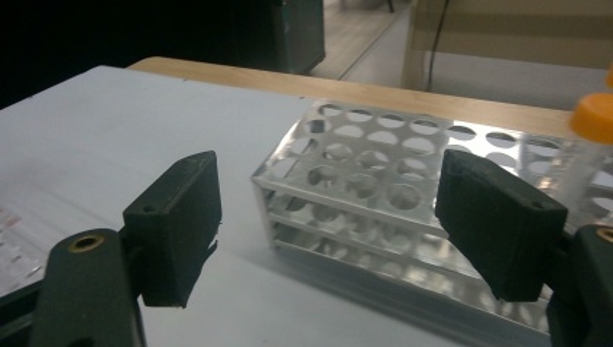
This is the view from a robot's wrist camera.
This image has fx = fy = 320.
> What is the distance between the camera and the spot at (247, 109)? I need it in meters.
0.401 meters.
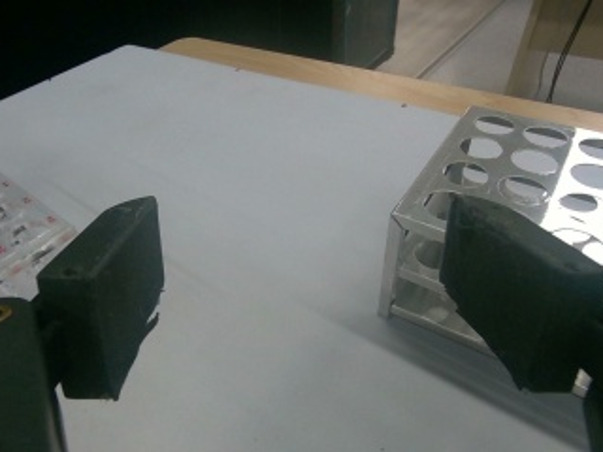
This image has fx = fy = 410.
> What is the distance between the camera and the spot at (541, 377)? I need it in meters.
0.079 meters.
